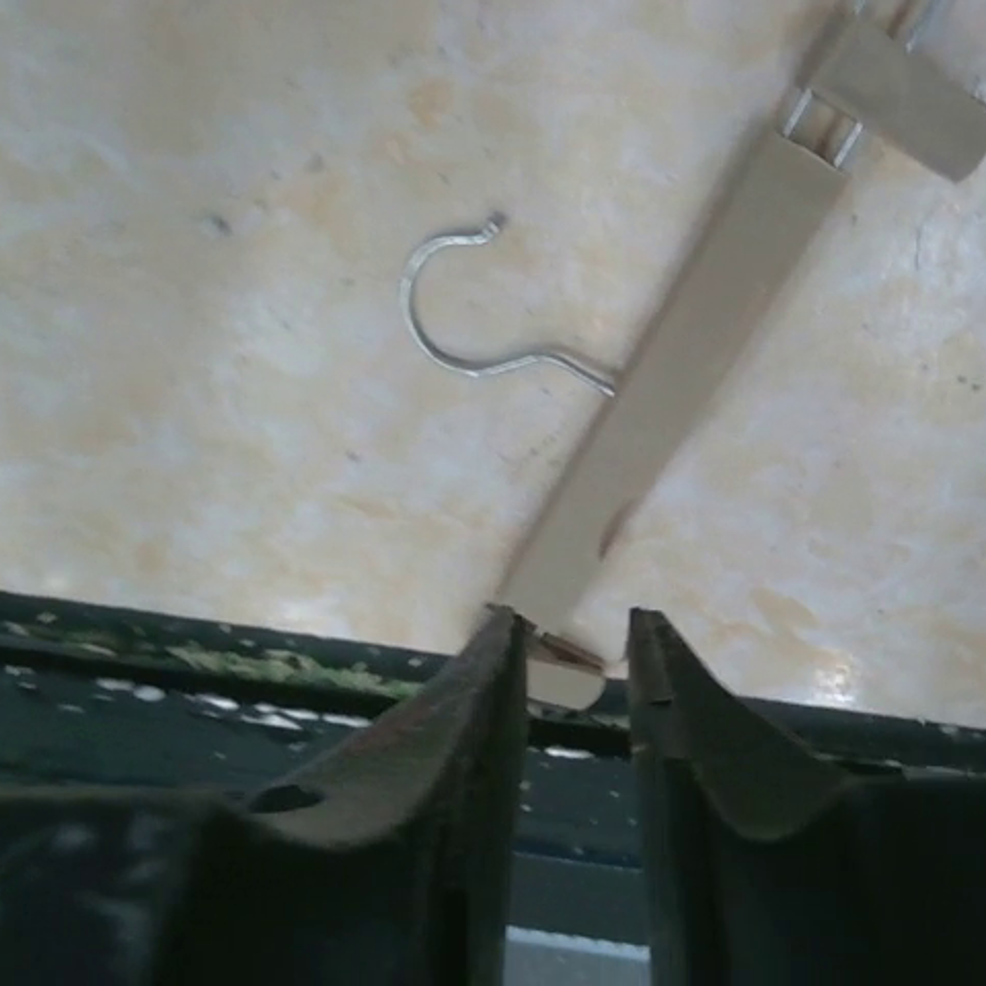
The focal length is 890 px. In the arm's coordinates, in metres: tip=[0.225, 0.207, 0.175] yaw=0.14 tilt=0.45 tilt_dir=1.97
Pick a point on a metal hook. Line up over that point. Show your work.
Metal hook: at (475, 368)
Where the gripper would land: (651, 356)
Offset right in the image ~ -0.059 m
Offset up in the image ~ -0.006 m
Image right, in the arm's axes = (cos(yaw), sin(yaw)) = (cos(0.14), sin(0.14)) = (0.990, 0.140)
Image up, in the arm's axes = (-sin(yaw), cos(yaw)) = (-0.140, 0.990)
Move = offset right * image right + offset up * image up = -0.059 * (0.990, 0.140) + (-0.006) * (-0.140, 0.990) = (-0.058, -0.014) m
Target = tip + move = (0.225, 0.207) + (-0.058, -0.014) = (0.167, 0.193) m
Length of the move = sqrt((-0.058)**2 + (-0.014)**2) = 0.060 m
Lined up to begin with (within 0.02 m)? 0.060 >= 0.02, so no
